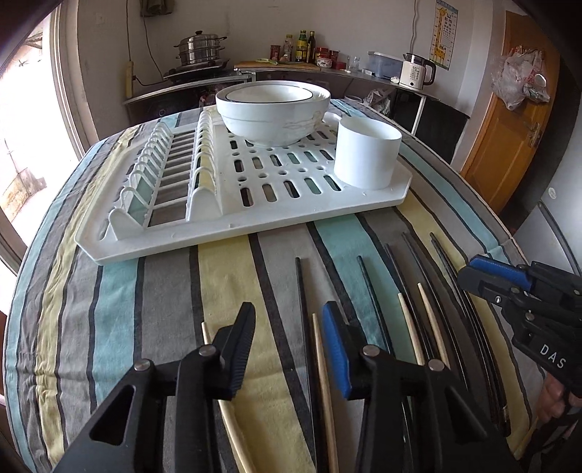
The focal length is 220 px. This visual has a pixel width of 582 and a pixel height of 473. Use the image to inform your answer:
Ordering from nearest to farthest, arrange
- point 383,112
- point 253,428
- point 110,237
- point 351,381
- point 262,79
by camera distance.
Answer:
point 351,381
point 253,428
point 110,237
point 262,79
point 383,112

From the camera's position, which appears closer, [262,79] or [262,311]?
[262,311]

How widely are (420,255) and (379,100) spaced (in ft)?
4.977

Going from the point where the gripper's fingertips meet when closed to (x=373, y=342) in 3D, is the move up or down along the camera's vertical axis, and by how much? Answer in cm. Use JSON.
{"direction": "down", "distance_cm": 2.8}

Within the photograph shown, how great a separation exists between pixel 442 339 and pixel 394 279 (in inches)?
2.61

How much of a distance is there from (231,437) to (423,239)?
0.766 feet

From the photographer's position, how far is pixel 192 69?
2.581 feet

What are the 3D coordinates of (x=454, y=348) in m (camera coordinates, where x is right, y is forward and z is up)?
(0.132, 0.129, -0.078)

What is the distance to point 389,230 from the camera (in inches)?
7.93

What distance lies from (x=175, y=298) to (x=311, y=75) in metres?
1.569

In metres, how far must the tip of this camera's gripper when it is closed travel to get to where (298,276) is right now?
0.039

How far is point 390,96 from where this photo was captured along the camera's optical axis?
1200mm

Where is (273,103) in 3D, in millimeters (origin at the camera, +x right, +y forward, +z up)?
(-15, 203, 158)

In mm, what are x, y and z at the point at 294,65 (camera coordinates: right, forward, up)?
(33, 850, 936)

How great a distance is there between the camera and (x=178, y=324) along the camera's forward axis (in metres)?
0.137

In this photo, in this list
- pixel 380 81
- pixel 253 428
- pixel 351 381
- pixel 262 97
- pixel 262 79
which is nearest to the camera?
pixel 351 381

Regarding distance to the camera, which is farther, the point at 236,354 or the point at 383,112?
the point at 383,112

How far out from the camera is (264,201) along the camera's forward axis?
20.5cm

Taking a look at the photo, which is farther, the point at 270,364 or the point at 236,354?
the point at 270,364

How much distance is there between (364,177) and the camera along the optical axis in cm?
21.0

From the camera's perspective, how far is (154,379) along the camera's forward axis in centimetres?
6.1

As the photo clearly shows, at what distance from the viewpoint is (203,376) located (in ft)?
0.206

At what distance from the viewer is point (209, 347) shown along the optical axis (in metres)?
0.077

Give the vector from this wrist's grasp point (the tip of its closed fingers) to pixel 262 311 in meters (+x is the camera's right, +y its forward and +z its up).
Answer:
(-0.017, 0.018, -0.007)

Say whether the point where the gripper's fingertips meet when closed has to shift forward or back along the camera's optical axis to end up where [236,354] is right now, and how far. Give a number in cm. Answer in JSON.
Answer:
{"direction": "back", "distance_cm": 5.2}

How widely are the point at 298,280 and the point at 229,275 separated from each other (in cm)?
5.2

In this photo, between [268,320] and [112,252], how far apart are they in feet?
0.485
